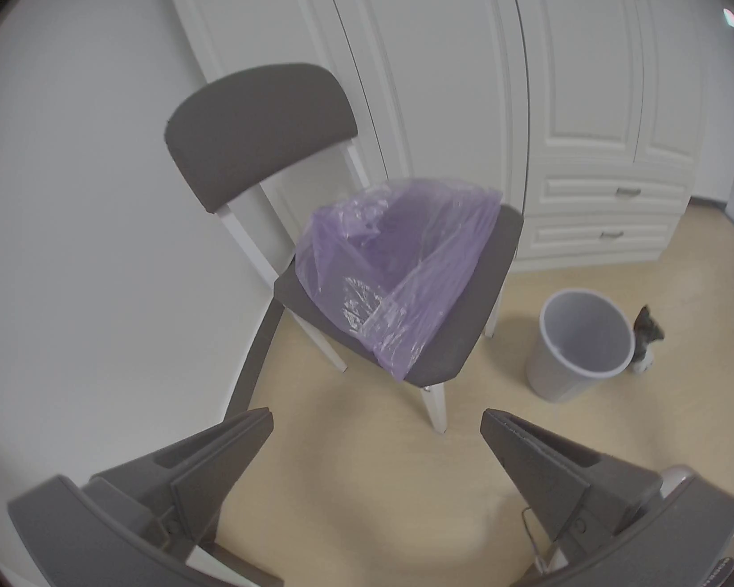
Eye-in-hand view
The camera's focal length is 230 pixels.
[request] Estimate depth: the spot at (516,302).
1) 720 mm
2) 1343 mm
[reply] 1) 720 mm
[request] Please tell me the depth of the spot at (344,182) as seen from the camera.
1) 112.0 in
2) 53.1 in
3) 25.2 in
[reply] 3) 25.2 in
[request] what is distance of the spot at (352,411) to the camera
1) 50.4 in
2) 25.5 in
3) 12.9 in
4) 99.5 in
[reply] 2) 25.5 in
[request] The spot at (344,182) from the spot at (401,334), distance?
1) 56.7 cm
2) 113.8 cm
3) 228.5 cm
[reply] 1) 56.7 cm
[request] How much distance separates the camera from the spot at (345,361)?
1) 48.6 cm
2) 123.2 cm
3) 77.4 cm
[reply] 3) 77.4 cm
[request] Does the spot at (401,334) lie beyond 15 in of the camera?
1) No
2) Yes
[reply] 1) No
